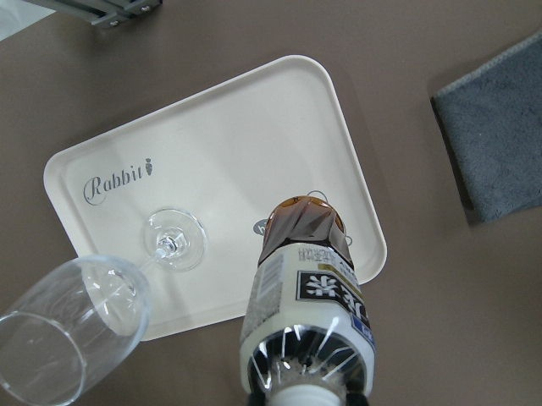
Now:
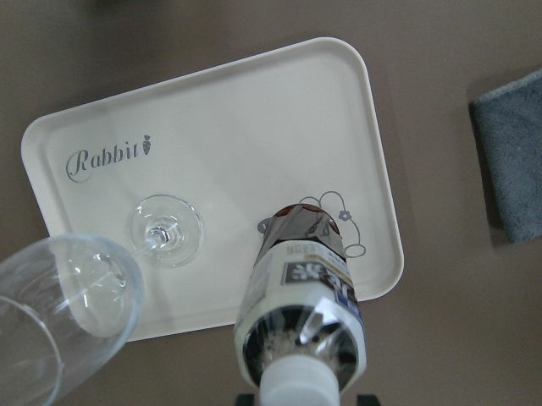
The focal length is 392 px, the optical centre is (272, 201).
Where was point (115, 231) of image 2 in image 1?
[131, 244]
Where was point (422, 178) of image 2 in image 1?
[395, 171]
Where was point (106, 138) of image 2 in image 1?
[113, 164]
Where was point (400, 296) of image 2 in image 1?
[389, 278]
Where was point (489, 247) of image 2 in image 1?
[465, 227]
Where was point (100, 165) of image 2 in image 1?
[111, 188]
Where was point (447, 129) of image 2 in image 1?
[413, 124]
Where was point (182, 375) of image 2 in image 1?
[204, 364]
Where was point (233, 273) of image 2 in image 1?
[237, 271]
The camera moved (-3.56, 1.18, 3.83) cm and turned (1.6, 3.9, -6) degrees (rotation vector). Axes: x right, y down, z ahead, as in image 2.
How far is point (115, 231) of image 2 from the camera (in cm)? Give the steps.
In image 1: (131, 244)
Lens distortion: small
Without the rotation = (131, 244) rotated by (-1.6, -3.9, 6) degrees = (95, 240)
Shift in x = 95 - 115 = -20 px
Pixels from centre = 95 - 272 = -177 px
Depth = (focal length × move right - pixels from centre × move ahead) / shift = (392 × (-3.56) - (-177) × 3.83) / (-20) = (-1395.52 - (-677.91)) / (-20) = -717.61 / (-20) = 35.9 cm
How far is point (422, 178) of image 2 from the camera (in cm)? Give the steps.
In image 1: (395, 171)
Lens distortion: small
Without the rotation = (395, 171) rotated by (-1.6, -3.9, 6) degrees = (368, 194)
Shift in x = 368 - 422 = -54 px
Pixels from centre = 368 - 272 = 96 px
Depth = (focal length × move right - pixels from centre × move ahead) / shift = (392 × (-3.56) - 96 × 3.83) / (-54) = (-1395.52 - 367.68) / (-54) = -1763.2 / (-54) = 32.7 cm
